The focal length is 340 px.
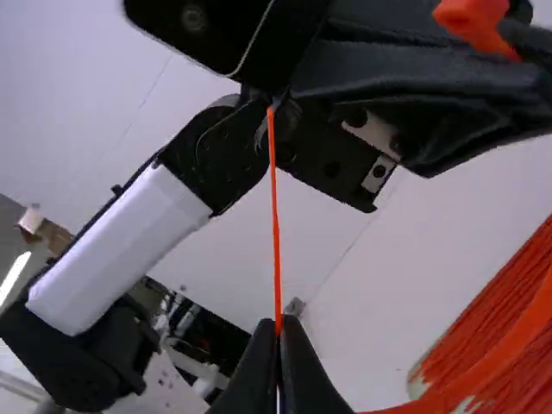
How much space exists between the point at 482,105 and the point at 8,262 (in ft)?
13.08

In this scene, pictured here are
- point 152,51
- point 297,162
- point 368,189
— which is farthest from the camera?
point 152,51

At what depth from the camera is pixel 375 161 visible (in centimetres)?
14.8

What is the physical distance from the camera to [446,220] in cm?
62.1

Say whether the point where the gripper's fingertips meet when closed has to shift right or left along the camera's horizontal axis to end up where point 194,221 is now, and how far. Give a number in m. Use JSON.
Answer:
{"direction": "left", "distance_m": 0.058}

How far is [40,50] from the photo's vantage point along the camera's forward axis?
0.69 m

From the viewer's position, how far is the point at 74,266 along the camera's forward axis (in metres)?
0.26

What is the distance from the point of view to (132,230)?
24.6 centimetres

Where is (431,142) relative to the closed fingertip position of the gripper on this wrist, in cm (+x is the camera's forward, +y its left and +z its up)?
(1.8, -5.1, 5.8)

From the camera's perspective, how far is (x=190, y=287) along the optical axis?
86.2 cm

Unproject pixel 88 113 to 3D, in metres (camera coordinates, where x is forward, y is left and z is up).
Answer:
(0.734, 0.413, 0.214)

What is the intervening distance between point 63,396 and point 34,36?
0.72m

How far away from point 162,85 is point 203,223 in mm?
603

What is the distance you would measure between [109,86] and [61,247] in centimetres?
218.5

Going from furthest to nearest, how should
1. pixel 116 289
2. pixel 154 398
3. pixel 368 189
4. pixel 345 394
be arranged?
pixel 345 394
pixel 154 398
pixel 116 289
pixel 368 189

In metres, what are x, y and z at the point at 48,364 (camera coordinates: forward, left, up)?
(0.279, 0.191, -0.128)

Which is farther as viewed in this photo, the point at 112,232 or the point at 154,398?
the point at 154,398

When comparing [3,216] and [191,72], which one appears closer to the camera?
[191,72]

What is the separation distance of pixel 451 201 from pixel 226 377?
0.96 metres

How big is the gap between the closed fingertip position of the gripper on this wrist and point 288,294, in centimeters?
81.9

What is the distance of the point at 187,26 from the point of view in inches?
4.12

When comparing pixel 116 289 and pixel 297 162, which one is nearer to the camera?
pixel 297 162

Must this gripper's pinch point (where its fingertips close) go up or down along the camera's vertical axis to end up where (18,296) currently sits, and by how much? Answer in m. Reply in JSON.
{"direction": "down", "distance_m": 0.038}

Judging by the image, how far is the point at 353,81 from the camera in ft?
0.31

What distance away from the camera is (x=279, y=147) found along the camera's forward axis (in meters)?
0.13

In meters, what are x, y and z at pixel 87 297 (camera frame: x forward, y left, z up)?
(0.271, 0.153, -0.070)

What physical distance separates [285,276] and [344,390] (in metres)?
0.33
